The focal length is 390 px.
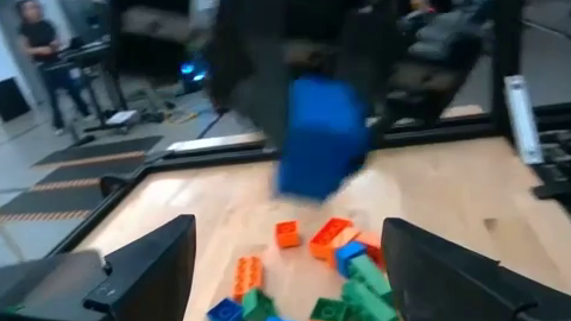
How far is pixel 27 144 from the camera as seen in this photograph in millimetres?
4731

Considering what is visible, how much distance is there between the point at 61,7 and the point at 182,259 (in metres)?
4.90

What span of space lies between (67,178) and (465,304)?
390.2 centimetres

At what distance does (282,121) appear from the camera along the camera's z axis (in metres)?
0.14

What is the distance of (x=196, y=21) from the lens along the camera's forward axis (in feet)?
0.63

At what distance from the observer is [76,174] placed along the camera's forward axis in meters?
3.44

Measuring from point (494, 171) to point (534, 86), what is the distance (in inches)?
119.81

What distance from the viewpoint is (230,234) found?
592mm

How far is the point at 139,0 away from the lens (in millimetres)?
179

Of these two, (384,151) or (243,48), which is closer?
(243,48)

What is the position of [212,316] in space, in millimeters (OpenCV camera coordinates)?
(-81, 172, 413)

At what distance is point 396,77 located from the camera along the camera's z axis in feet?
0.72

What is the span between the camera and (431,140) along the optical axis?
752mm

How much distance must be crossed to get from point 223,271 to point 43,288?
0.23 m

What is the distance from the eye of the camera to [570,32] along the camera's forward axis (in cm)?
389.0

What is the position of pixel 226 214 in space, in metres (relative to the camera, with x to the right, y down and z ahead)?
(-0.101, 0.092, 0.649)

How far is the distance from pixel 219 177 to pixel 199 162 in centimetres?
9.3

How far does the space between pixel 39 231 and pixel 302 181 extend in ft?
9.94

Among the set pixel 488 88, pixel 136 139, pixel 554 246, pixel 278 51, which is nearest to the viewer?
pixel 278 51

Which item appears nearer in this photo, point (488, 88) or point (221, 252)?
point (221, 252)

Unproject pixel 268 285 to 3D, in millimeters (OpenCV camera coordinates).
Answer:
(-22, 155, 472)

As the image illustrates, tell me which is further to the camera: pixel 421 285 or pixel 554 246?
pixel 554 246

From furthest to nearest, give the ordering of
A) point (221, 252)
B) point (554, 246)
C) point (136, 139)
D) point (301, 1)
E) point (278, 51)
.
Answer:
point (136, 139)
point (221, 252)
point (554, 246)
point (301, 1)
point (278, 51)
